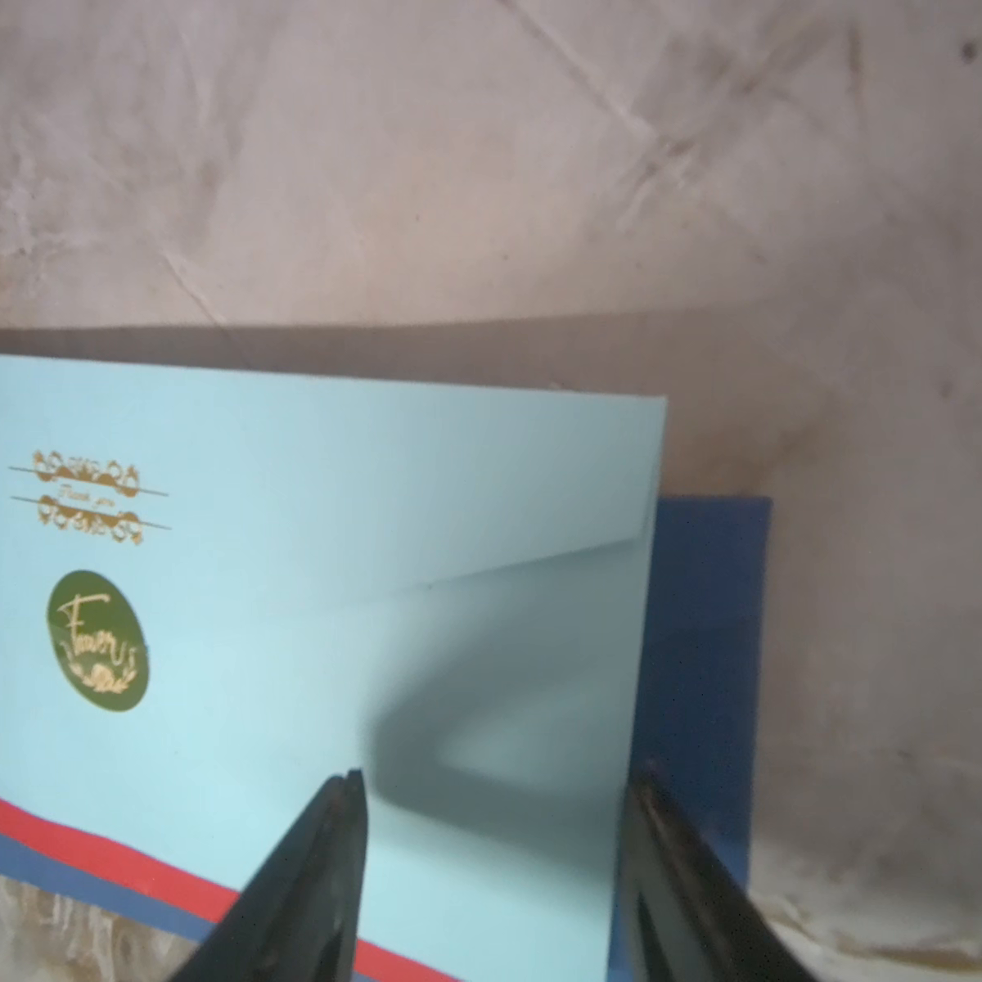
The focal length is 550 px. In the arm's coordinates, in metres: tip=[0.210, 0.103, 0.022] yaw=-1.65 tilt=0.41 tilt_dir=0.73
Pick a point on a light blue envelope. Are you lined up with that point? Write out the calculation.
Light blue envelope: at (367, 557)
Going straight down, the gripper lands at: (498, 789)
Gap right in the image ≈ -0.024 m
Gap up in the image ≈ 0.038 m
Image right, in the arm's axes = (cos(yaw), sin(yaw)) = (cos(-1.65), sin(-1.65)) = (-0.079, -0.997)
Image up, in the arm's axes = (-sin(yaw), cos(yaw)) = (0.997, -0.079)
Move = gap right * image right + gap up * image up = -0.024 * (-0.079, -0.997) + 0.038 * (0.997, -0.079) = (0.040, 0.021) m
Goal = tip + move = (0.210, 0.103) + (0.040, 0.021) = (0.250, 0.124) m
Length of the move = sqrt(0.040^2 + 0.021^2) = 0.045 m
Lined up (within 0.02 m)? 0.045 >= 0.02, so no
